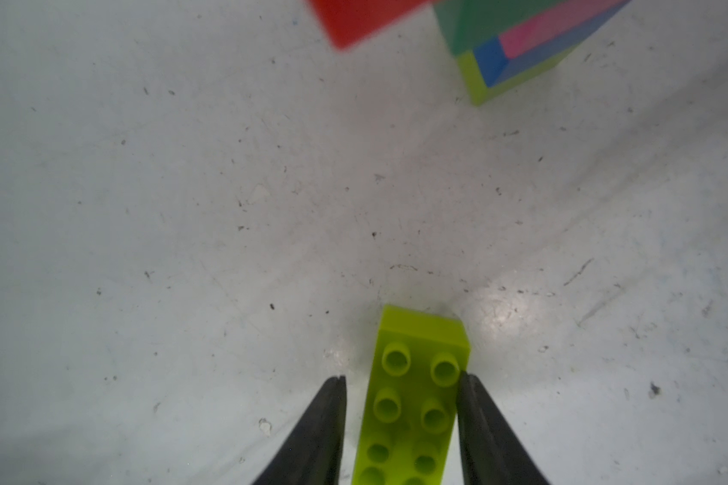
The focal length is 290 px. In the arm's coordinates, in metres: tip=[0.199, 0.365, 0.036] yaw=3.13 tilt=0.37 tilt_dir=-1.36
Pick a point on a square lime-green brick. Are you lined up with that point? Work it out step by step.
Square lime-green brick: at (421, 350)
Spot straight below the gripper: (402, 392)
Error right in the image ≈ 0.006 m
Error up in the image ≈ 0.013 m
Image right, in the arm's axes = (cos(yaw), sin(yaw)) = (cos(3.13), sin(3.13)) = (-1.000, 0.012)
Image up, in the arm's axes = (-sin(yaw), cos(yaw)) = (-0.012, -1.000)
Move = error right · image right + error up · image up = 0.006 · (-1.000, 0.012) + 0.013 · (-0.012, -1.000) = (-0.006, -0.013) m
Goal = tip + move = (0.199, 0.365) + (-0.006, -0.013) = (0.193, 0.352) m
Distance to move = √((-0.006)² + (-0.013)²) = 0.014 m
Lined up (within 0.02 m)? 0.014 < 0.02, so yes
